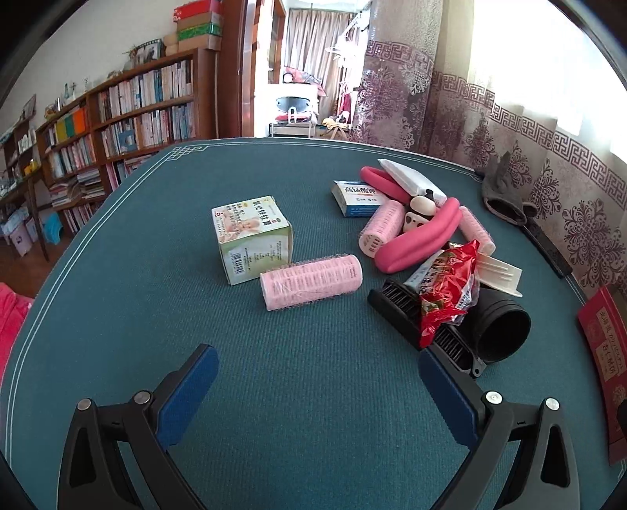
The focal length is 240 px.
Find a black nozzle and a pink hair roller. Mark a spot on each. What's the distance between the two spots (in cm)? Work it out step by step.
Black nozzle: at (503, 326), depth ≈ 14.4 cm
Pink hair roller: at (312, 281), depth ≈ 16.1 cm
Offset across the image ≈ 15.4 cm
Depth offset = 16.1 - 14.4 = 1.7 cm
Total distance = √(offset across the image² + depth offset²) = √(15.4² + 1.7²) = 15.5 cm
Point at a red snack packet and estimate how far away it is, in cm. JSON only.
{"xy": [451, 288], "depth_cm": 14.5}
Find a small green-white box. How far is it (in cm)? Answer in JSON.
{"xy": [251, 237], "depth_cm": 15.6}
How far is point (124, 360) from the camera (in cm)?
12.3
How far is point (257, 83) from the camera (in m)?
1.779
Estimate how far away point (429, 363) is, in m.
0.094
